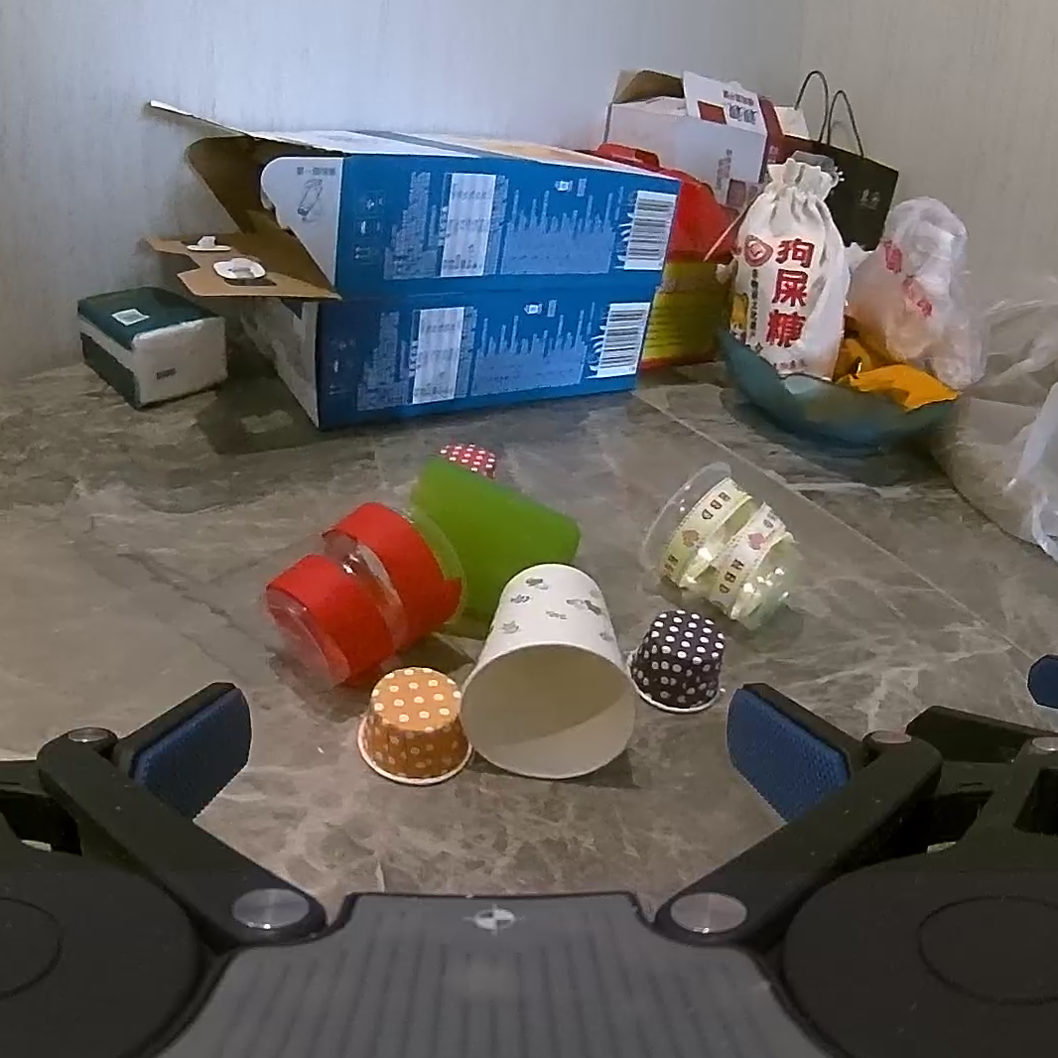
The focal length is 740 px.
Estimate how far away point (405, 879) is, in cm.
25.1
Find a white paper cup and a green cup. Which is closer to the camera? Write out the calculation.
White paper cup: at (550, 696), depth ~ 28.0 cm
Green cup: at (495, 526), depth ~ 35.3 cm
Compare the depths: 28.0 < 35.3
Answer: white paper cup
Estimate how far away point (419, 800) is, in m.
0.28
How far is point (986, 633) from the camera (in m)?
0.41
